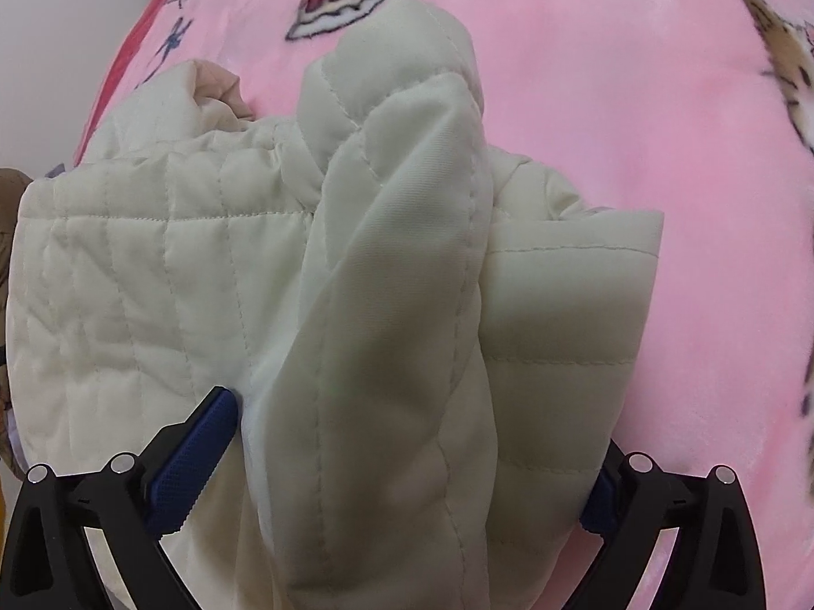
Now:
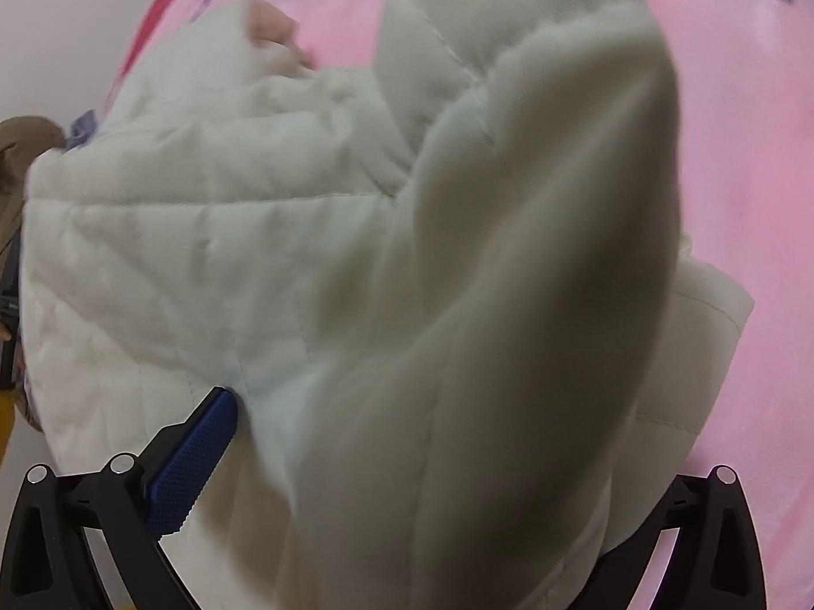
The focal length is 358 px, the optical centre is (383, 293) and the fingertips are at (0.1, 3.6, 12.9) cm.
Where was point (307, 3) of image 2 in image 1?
[250, 57]
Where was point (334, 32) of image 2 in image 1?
[271, 83]
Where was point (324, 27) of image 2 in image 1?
[263, 79]
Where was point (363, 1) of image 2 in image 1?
[295, 53]
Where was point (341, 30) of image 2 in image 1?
[277, 81]
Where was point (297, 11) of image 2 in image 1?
[240, 66]
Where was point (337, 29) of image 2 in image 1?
[273, 80]
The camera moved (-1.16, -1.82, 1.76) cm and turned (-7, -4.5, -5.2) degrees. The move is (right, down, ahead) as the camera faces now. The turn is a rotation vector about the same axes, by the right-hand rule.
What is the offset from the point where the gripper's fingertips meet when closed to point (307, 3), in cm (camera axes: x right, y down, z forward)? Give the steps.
Same point in image 1: (250, 57)
Lens distortion: too large to triangulate
Depth by eye ~ 18.0 cm
Right of the camera ~ -5.2 cm
Down from the camera ~ -19.8 cm
From the fingertips = (right, down, depth) - fingertips = (-5.2, -19.8, 18.0) - (0.1, 3.6, 12.9) = (-5.3, -23.4, 5.1) cm
If I closed now, would that point be between the fingertips? no
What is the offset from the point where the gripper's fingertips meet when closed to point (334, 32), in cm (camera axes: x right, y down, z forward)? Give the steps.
Same point in image 1: (271, 83)
Lens distortion: too large to triangulate
Depth by eye ~ 16.2 cm
Right of the camera ~ -2.8 cm
Down from the camera ~ -14.9 cm
From the fingertips = (right, down, depth) - fingertips = (-2.8, -14.9, 16.2) - (0.1, 3.6, 12.9) = (-2.9, -18.5, 3.3) cm
If I closed now, would that point be between the fingertips? no
